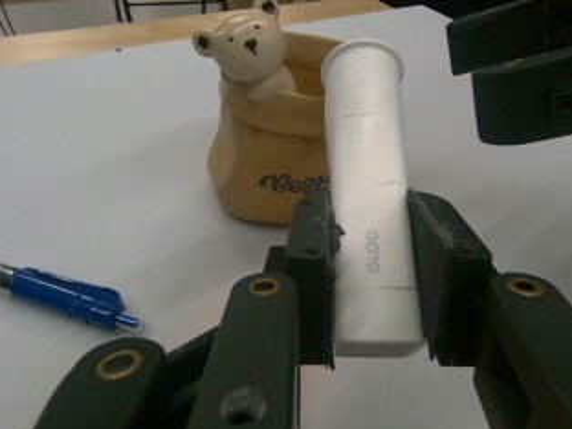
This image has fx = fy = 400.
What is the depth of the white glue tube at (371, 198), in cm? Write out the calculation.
Actual size ~ 1.7 cm
Endpoints: (332, 200), (405, 197)
Size in pixels = sqrt((405 - 332)**2 + (200 - 197)**2) = 73 px
Distance from the camera = focal length * actual size / size in pixels = 400 * 1.7 / 73 = 9.3 cm
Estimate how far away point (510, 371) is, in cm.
6.3
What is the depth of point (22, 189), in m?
0.206
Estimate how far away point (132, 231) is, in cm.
19.7
